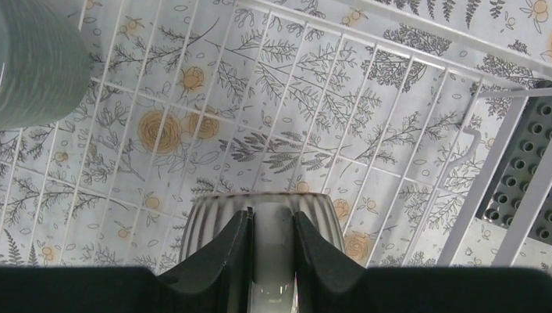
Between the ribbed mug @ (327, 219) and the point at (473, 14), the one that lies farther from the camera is the point at (473, 14).
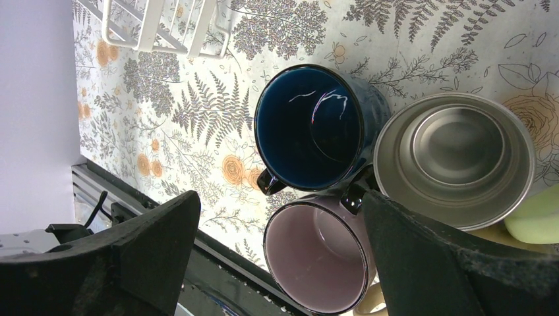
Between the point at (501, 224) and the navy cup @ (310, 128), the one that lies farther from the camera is the navy cup @ (310, 128).
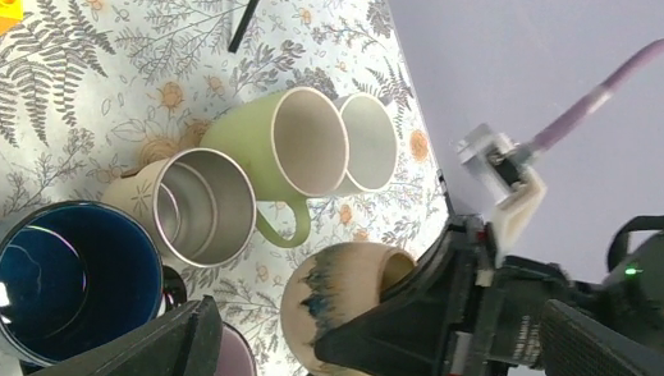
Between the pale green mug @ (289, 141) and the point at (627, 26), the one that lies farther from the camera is the point at (627, 26).
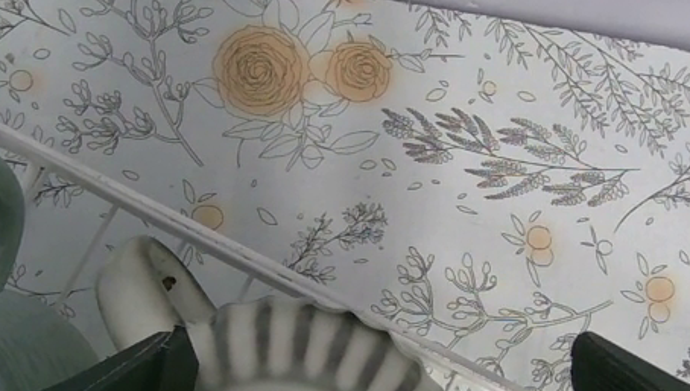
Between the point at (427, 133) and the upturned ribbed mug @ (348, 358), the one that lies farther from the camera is the point at (427, 133).
